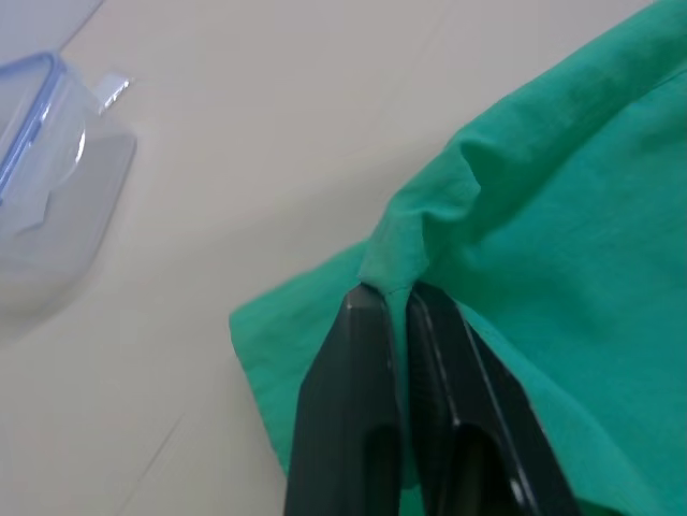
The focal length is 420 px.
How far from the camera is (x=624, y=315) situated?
0.096 metres

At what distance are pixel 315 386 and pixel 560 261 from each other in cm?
6.8

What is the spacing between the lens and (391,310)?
0.247ft

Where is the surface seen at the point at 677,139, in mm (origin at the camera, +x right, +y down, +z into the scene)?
(80, -28, 99)

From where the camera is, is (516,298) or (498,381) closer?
(498,381)

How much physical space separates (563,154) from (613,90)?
0.019m

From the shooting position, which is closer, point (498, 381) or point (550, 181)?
point (498, 381)

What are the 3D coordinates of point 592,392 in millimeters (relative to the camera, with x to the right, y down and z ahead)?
(55, 30, 92)

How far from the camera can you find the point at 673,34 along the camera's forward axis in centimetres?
9.7

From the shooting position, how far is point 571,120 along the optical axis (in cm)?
9.7

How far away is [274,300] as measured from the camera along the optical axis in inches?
4.89

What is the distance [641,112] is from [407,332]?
8.4 cm

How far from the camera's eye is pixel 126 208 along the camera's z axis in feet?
0.891

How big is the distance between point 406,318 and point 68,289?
26.2 centimetres

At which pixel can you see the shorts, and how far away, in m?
[515,195], 0.098 m

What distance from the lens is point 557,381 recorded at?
0.094 m

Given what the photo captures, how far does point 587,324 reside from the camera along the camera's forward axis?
0.317 feet

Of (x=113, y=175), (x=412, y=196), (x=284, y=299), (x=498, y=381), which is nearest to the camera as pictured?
(x=498, y=381)
